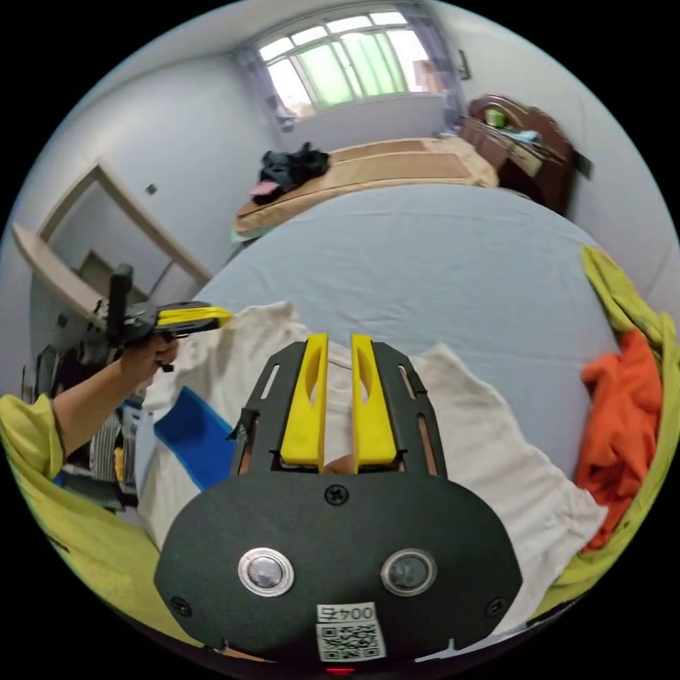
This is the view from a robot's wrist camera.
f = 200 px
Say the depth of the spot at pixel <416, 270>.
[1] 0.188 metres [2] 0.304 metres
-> [2]
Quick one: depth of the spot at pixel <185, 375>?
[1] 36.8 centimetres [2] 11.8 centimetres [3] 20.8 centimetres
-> [1]
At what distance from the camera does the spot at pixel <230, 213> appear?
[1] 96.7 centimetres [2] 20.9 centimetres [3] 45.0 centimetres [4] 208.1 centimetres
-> [4]
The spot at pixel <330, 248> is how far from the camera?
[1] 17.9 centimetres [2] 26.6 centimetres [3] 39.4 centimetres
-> [3]
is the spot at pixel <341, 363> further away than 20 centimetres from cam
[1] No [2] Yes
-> [2]
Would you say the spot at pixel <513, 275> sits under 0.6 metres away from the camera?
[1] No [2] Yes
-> [2]
